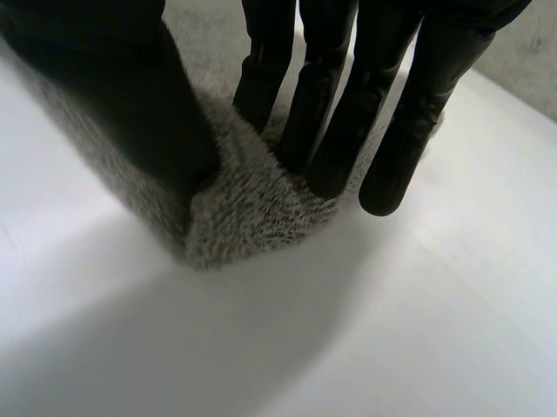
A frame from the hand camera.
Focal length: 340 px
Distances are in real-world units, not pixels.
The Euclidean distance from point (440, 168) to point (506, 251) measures 3 inches.
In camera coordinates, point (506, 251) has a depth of 8 inches.
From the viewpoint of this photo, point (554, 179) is 13 inches away.
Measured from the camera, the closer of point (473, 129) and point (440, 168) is point (440, 168).
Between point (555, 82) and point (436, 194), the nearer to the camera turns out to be point (436, 194).
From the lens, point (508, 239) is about 9 inches away.
